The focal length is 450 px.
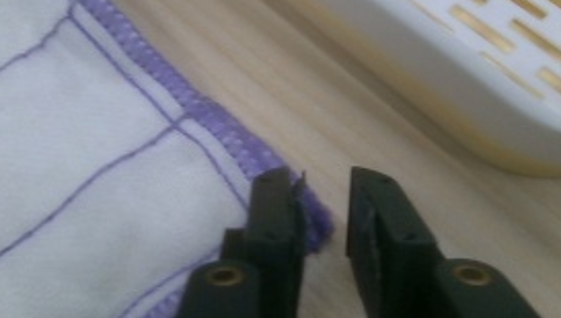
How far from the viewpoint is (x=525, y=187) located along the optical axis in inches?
5.04

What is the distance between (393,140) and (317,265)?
0.044 meters

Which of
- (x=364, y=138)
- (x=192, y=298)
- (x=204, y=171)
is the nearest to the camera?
(x=192, y=298)

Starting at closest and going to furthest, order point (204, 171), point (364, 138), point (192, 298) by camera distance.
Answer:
point (192, 298) < point (204, 171) < point (364, 138)

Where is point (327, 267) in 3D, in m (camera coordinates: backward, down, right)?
(-0.117, 0.029, 0.012)

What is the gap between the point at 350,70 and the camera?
0.465ft

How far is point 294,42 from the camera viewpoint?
0.477 ft

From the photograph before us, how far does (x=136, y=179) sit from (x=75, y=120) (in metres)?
0.025

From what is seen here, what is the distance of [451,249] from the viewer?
120 millimetres

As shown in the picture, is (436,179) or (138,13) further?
(138,13)

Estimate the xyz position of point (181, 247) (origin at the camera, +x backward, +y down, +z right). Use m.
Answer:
(-0.103, 0.021, -0.023)

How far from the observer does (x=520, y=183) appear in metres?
0.128

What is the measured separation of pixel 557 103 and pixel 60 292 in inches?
5.38

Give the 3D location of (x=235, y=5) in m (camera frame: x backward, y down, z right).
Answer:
(-0.151, -0.051, -0.015)

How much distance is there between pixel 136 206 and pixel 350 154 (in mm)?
61

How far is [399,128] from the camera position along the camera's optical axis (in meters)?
0.134

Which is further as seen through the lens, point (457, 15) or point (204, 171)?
point (457, 15)

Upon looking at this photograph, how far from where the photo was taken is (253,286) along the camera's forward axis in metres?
0.065

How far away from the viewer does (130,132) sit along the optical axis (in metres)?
0.121

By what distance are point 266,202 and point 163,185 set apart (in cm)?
4.4

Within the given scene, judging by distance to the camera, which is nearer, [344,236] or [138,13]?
[344,236]

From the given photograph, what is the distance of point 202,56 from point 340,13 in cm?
4.5

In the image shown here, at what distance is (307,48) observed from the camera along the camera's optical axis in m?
0.145
